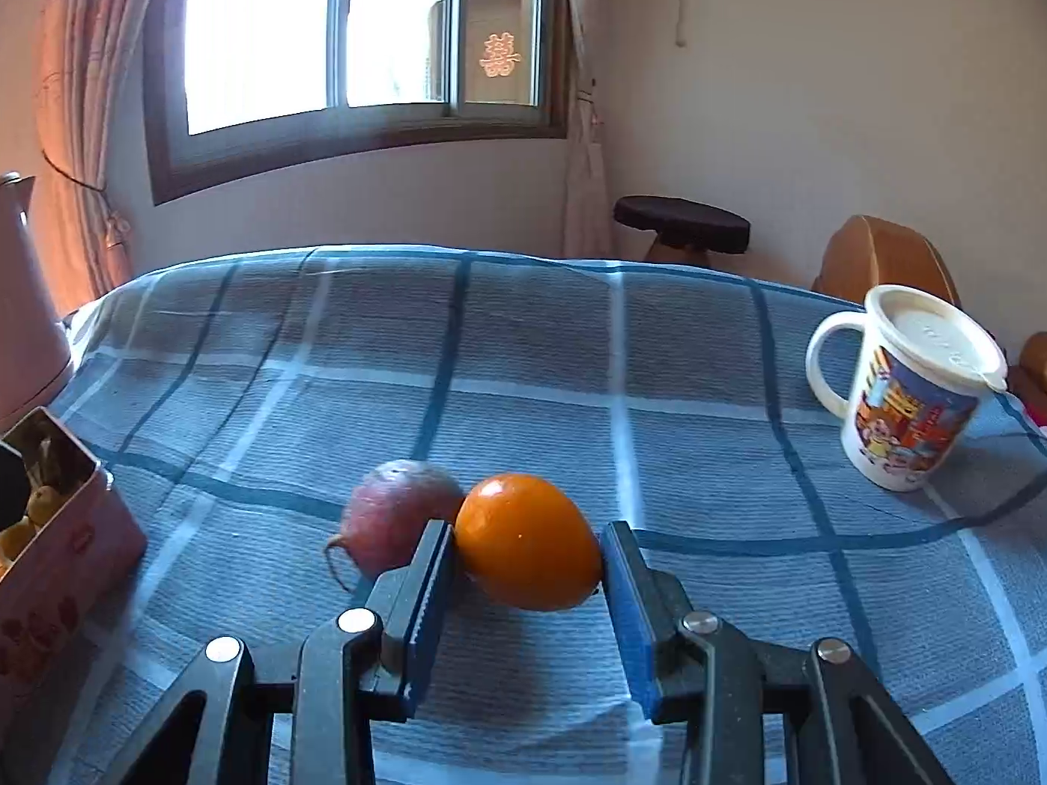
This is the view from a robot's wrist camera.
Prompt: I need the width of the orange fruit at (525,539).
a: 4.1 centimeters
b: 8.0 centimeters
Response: a

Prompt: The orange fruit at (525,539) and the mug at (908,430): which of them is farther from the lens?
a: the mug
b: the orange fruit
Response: a

